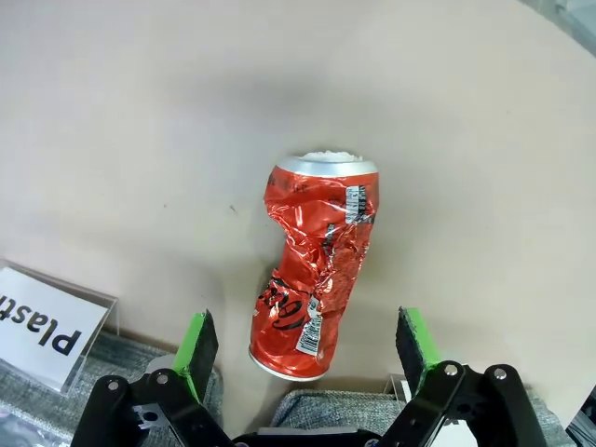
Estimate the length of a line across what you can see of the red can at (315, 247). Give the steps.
Physical size ≈ 12.6 cm
Opposite edges: (302, 381), (326, 151)
Size in the image = √((326 - 302)² + (381 - 151)²) = 231 px
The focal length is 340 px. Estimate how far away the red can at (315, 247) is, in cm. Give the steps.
Depth = focal length × physical size / size in the image = 340 × 12.6 / 231 = 18.5 cm
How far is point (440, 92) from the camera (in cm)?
18.7
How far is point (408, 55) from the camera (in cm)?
18.1
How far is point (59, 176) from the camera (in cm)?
19.1
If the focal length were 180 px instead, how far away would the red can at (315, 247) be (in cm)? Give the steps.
Depth = focal length × physical size / size in the image = 180 × 12.6 / 231 = 9.8 cm
